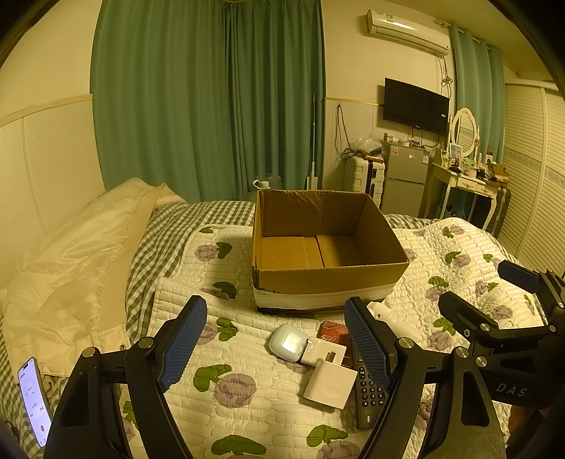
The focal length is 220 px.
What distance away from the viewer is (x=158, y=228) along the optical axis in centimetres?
49.6

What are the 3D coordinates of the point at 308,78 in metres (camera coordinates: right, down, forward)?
(0.328, -1.552, 1.619)

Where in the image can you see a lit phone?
(33, 399)

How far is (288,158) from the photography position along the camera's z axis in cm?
203.9

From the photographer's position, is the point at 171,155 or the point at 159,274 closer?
the point at 159,274

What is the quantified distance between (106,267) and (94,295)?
3.48 inches

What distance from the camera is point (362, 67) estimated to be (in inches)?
55.51

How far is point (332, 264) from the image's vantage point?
0.39 meters

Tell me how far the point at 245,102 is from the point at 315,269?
84.10 inches

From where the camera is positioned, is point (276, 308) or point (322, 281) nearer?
point (322, 281)

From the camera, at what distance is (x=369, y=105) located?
62.47 inches

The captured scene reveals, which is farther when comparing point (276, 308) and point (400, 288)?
point (400, 288)

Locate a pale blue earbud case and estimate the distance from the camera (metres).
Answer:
(287, 342), 0.260 metres

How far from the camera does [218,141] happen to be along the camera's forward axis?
169.6 cm

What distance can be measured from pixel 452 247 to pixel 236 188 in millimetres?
2117

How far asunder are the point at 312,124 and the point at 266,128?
45.6cm

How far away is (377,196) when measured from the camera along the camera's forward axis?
1632 millimetres

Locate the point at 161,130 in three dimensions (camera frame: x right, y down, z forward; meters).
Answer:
(-0.653, -0.644, 1.017)

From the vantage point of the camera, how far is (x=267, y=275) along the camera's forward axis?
0.25 meters

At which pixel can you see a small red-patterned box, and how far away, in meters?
(332,330), 0.290 meters
